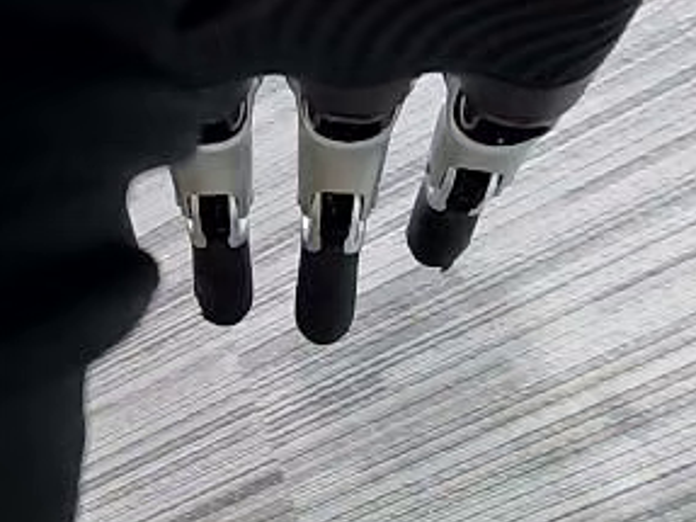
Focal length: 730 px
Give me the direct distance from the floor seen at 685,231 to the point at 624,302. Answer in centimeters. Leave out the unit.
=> 6.9
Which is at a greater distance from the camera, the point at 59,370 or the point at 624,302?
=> point at 624,302
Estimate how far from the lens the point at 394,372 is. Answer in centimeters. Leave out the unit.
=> 59.9
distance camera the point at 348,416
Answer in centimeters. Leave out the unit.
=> 59.4
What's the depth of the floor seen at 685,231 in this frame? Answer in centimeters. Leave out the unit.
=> 58.6
